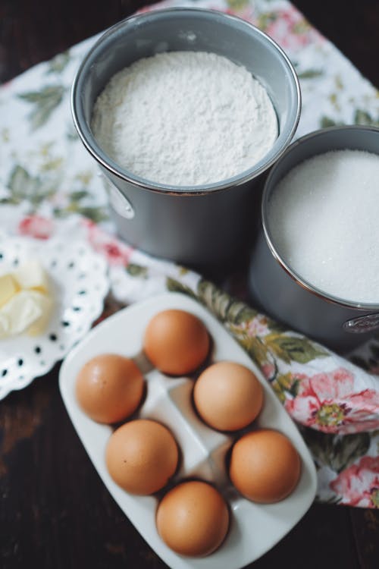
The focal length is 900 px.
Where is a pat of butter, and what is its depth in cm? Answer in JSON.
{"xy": [32, 276], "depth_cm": 62.9}
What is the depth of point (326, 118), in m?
0.676
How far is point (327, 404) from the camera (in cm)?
60.0
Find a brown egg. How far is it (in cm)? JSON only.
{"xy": [192, 519], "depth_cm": 54.8}
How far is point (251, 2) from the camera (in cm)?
72.1
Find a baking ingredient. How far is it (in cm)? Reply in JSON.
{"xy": [184, 118], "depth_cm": 56.8}
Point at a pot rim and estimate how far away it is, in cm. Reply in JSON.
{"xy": [162, 187], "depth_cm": 52.6}
